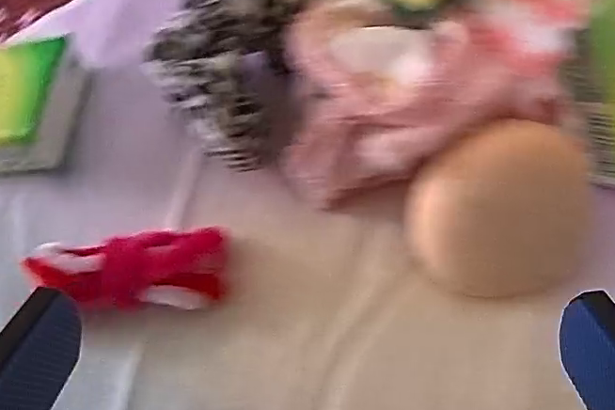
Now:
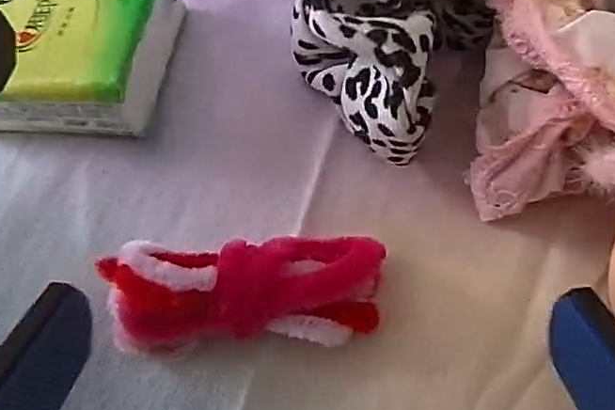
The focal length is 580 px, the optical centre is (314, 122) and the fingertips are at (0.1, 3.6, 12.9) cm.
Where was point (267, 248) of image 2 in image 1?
[139, 239]
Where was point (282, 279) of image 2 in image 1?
[146, 258]
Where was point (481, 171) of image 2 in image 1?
[293, 166]
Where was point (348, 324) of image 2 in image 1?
[203, 292]
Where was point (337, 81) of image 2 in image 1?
[195, 111]
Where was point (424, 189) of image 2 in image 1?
[272, 186]
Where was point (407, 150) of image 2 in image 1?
[247, 157]
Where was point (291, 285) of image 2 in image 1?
[152, 261]
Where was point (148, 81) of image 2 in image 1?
[58, 127]
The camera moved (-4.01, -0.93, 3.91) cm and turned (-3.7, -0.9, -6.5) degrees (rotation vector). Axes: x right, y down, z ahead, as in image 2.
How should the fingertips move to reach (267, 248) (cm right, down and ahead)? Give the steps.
In image 1: (139, 239)
Lens distortion: too large to triangulate
Estimated depth ≈ 11.8 cm
Right of the camera = (x - centre x) · depth / focal length = (267 - 314) · 11.8 / 580 = -1.0 cm
Down from the camera = (y - centre y) · depth / focal length = (248 - 122) · 11.8 / 580 = 2.6 cm
Offset = (right, down, depth) - fingertips = (-1.0, 2.6, 11.8) - (0.1, 3.6, 12.9) = (-1.1, -1.0, -1.1) cm
Would closing now pinch that exact spot? maybe
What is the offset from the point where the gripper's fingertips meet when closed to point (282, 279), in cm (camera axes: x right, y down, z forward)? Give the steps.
In image 1: (146, 258)
Lens distortion: too large to triangulate
Estimated depth ≈ 11.3 cm
Right of the camera = (x - centre x) · depth / focal length = (282 - 314) · 11.3 / 580 = -0.6 cm
Down from the camera = (y - centre y) · depth / focal length = (279 - 122) · 11.3 / 580 = 3.1 cm
Offset = (right, down, depth) - fingertips = (-0.6, 3.1, 11.3) - (0.1, 3.6, 12.9) = (-0.7, -0.5, -1.6) cm
Would closing now pinch that exact spot? yes
